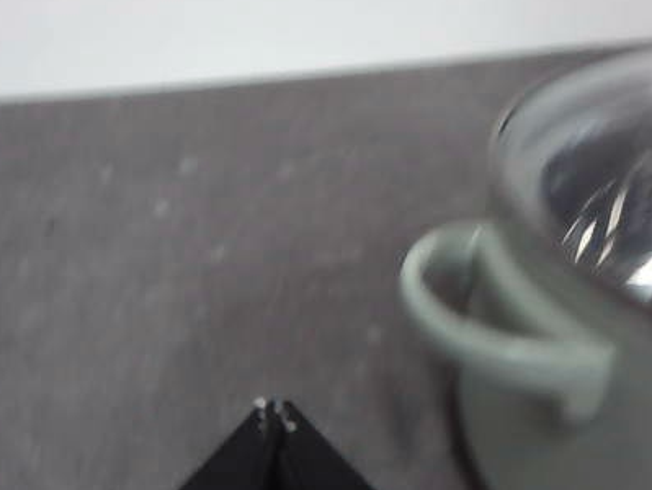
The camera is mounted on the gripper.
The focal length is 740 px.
Taking depth into account, pixel (649,133) and pixel (319,97) are 404 millimetres apart.
Pixel (329,229) lies at roughly 486 millimetres from the camera.
Given pixel (232,342) and pixel (319,97), the farther one from the lens is pixel (319,97).
The estimated depth of pixel (417,51) from the camera is 774 millimetres.
The vector from pixel (551,400) to pixel (232,342) has a length of 212 millimetres.
In camera coordinates, pixel (48,428) has a depth of 340 millimetres.
When pixel (551,400) and pixel (649,133) are compared by camera distance, the farther is pixel (649,133).
Pixel (48,428) and pixel (329,229) sit about 220 millimetres from each other.
